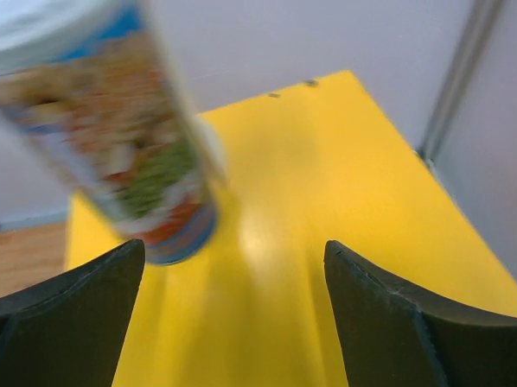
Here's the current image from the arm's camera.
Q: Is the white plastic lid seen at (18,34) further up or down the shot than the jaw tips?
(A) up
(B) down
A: A
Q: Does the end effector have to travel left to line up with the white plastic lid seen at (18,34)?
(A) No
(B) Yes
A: B
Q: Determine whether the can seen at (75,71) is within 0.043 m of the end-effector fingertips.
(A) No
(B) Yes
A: A
